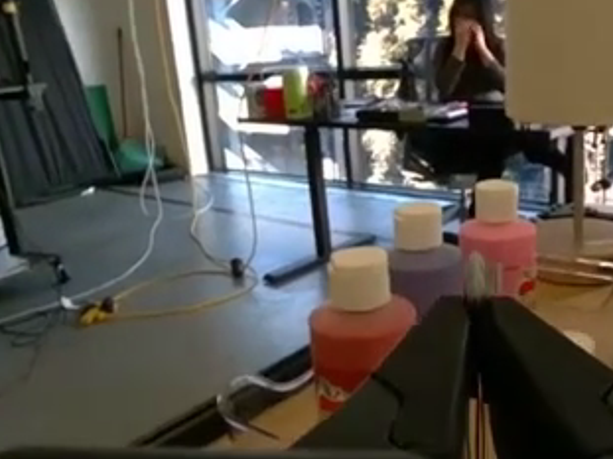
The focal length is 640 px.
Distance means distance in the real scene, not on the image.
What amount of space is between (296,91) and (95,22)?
284.9cm

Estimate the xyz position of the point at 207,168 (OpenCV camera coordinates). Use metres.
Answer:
(-0.748, -0.485, 5.212)

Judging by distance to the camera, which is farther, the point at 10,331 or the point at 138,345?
the point at 10,331

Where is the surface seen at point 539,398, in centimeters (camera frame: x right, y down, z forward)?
(2.6, 1.9, 6.8)

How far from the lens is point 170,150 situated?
204.67 inches

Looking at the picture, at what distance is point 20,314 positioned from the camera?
3.010 meters

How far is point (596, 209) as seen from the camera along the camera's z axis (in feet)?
2.652

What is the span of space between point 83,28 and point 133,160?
3.312 feet

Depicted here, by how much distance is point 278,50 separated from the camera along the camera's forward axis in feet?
14.718

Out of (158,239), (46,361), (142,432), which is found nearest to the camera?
(142,432)

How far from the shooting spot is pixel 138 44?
4977 mm

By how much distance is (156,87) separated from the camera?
16.613 ft

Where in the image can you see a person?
(470,52)

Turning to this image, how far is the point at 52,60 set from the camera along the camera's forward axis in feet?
15.311

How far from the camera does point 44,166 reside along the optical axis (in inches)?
183.69

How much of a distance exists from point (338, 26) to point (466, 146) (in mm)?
1953

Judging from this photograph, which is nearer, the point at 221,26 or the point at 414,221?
the point at 414,221

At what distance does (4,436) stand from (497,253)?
2062mm
